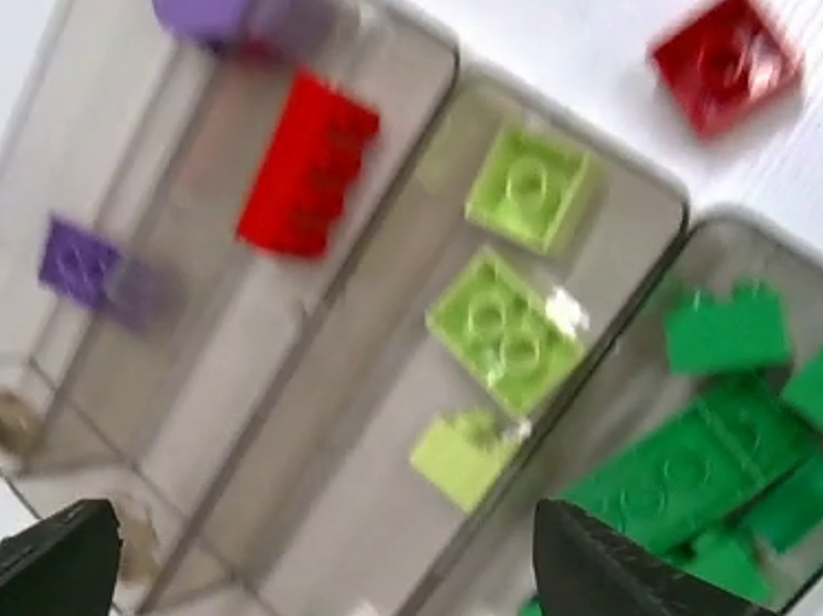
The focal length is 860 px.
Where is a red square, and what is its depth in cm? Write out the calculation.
Position in the image: (725, 62)
Opposite edges: (694, 16), (756, 109)
Apparent size = sqrt((756 - 694)^2 + (109 - 16)^2) = 112 px
Physical size ≈ 3.3 cm
Distance from the camera = focal length * physical size / apparent size = 860 * 3.3 / 112 = 25.3 cm
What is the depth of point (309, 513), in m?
0.352
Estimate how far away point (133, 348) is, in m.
0.392
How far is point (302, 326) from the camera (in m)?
0.347
